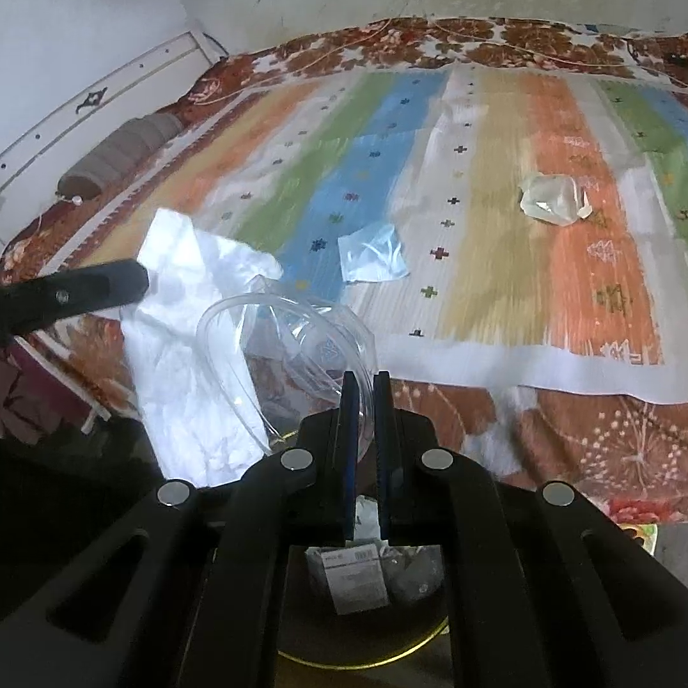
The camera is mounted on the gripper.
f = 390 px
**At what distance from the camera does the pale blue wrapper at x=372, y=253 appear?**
Looking through the camera, the pale blue wrapper at x=372, y=253 is about 15.7 in away.

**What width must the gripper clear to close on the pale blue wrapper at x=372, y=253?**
Side to side, the width of the pale blue wrapper at x=372, y=253 is about 2.7 in.

